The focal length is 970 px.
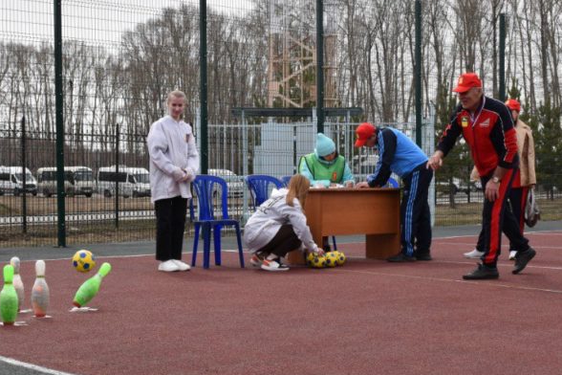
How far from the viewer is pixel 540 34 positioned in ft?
144

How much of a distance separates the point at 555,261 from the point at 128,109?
23.0ft

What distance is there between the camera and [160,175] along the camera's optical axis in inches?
418

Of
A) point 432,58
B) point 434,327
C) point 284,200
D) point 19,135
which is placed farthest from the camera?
point 432,58

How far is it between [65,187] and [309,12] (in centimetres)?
678

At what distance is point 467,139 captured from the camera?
31.5 feet

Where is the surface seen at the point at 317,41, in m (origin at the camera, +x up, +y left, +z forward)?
(2.52, -0.63, 16.80)

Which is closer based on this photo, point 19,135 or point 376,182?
point 376,182

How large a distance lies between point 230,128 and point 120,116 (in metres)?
1.96

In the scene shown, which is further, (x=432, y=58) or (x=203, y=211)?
(x=432, y=58)

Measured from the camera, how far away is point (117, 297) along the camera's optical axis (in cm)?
827

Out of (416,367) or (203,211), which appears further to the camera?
(203,211)

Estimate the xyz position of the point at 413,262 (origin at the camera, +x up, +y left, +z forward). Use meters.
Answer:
(-0.91, -1.61, 11.77)

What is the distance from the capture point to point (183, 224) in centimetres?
1068

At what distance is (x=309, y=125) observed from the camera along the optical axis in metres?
17.7

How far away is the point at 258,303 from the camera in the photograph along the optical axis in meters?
7.85

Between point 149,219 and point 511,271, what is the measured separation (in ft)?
32.6

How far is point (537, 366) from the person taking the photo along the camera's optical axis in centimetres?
528

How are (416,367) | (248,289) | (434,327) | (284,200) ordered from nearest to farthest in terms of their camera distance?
(416,367) < (434,327) < (248,289) < (284,200)

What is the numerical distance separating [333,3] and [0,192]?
7040 millimetres

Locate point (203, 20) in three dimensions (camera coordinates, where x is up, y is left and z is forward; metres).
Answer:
(2.65, 1.24, 15.41)

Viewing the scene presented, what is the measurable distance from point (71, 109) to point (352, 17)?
7.35 meters

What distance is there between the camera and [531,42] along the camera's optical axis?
44313 millimetres
